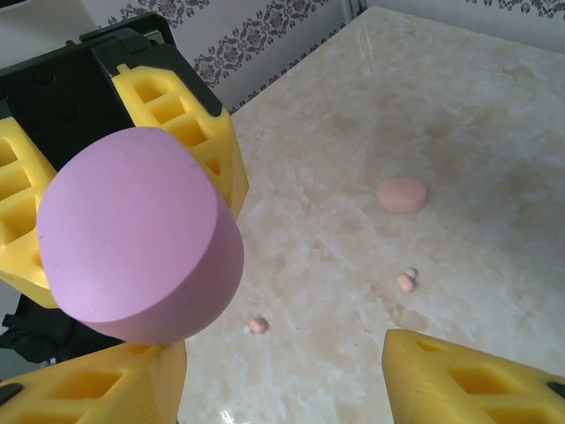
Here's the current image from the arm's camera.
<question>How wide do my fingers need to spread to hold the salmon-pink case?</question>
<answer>2.4 in</answer>
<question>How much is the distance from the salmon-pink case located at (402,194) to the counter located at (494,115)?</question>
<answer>7.3 in</answer>
